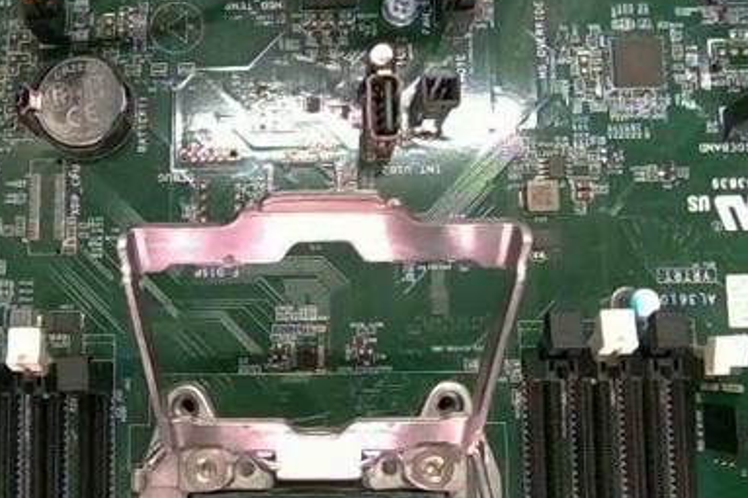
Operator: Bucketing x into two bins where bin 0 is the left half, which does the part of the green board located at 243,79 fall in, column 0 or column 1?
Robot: Column 0
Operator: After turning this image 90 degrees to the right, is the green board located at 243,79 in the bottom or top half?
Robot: Top
